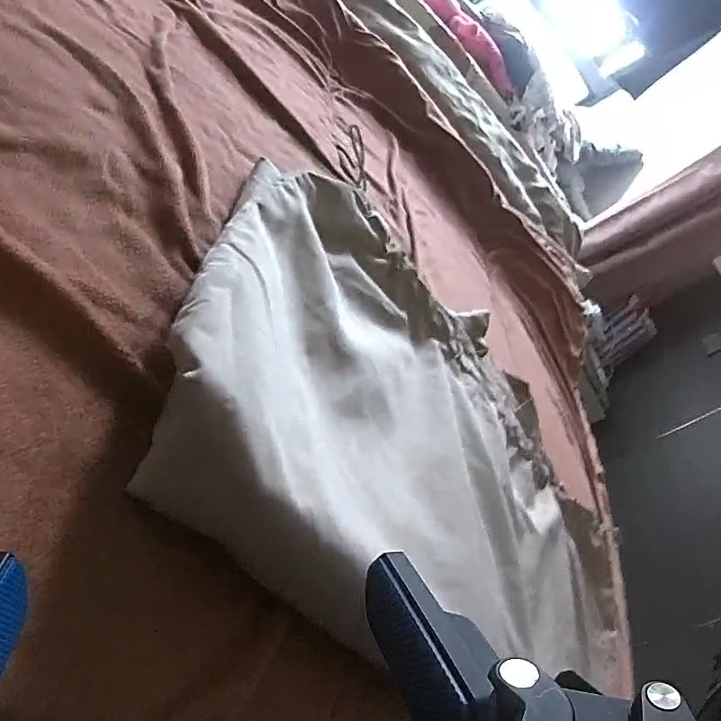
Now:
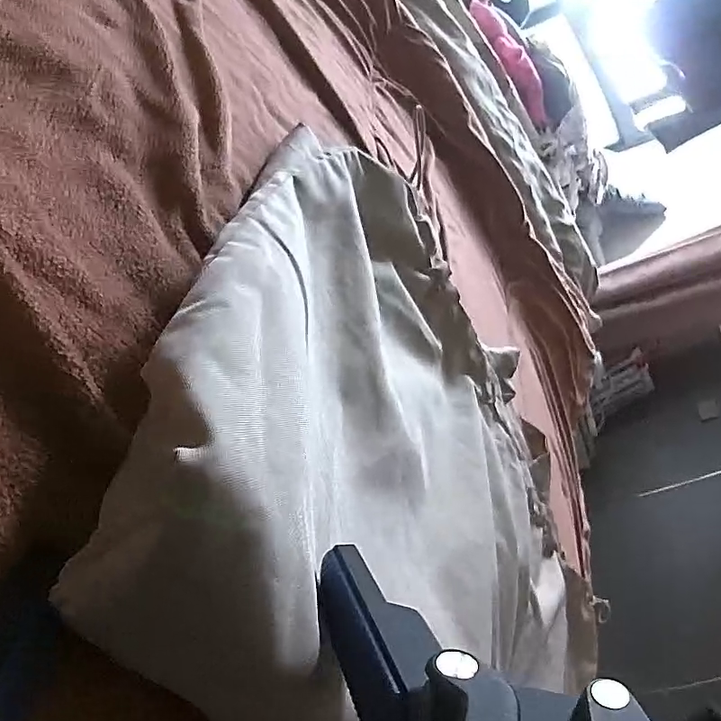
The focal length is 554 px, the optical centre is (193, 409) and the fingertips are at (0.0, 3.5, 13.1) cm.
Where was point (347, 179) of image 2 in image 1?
[300, 197]
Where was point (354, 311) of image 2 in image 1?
[313, 295]
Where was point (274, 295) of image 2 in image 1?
[240, 290]
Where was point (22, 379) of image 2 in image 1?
[98, 367]
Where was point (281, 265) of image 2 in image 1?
[244, 269]
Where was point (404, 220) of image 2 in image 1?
[356, 219]
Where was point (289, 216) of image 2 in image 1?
[251, 235]
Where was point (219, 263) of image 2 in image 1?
[202, 277]
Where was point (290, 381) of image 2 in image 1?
[260, 346]
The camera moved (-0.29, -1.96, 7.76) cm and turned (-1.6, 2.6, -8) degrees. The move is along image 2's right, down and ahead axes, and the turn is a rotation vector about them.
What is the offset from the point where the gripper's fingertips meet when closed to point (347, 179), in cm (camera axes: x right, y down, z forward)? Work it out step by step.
Same point in image 1: (300, 197)
Lens distortion: large, but it mostly cancels out here
With the camera's turn undone = (300, 197) rotated by (1.6, -2.6, 8) degrees = (305, 196)
Parallax in x = 305 - 347 = -42 px
Pixels from centre = 305 - 193 = 112 px
Depth = (focal length * move right - pixels from centre * move ahead) / parallax = (554 * (-0.29) - 112 * 7.76) / (-42) = (-160.66 - 869.12) / (-42) = -1029.78 / (-42) = 24.5 cm
Right of the camera: about 7.5 cm
Down from the camera: about -11.2 cm
Offset = (right, down, depth) - fingertips = (7.5, -11.2, 24.5) - (0.0, 3.5, 13.1) = (7.5, -14.7, 11.4) cm
Would closing now pinch that exact spot? no
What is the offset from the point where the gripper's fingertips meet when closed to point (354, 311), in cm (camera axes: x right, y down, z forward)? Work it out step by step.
Same point in image 1: (313, 295)
Lens distortion: small
With the camera's turn undone = (313, 295) rotated by (1.6, -2.6, 8) degrees = (303, 296)
Parallax in x = 303 - 354 = -51 px
Pixels from centre = 303 - 193 = 110 px
Depth = (focal length * move right - pixels from centre * move ahead) / parallax = (554 * (-0.29) - 110 * 7.76) / (-51) = (-160.66 - 853.6) / (-51) = -1014.26 / (-51) = 19.9 cm
Right of the camera: about 6.1 cm
Down from the camera: about -3.7 cm
Offset = (right, down, depth) - fingertips = (6.1, -3.7, 19.9) - (0.0, 3.5, 13.1) = (6.1, -7.2, 6.8) cm
Would closing now pinch that exact spot? no
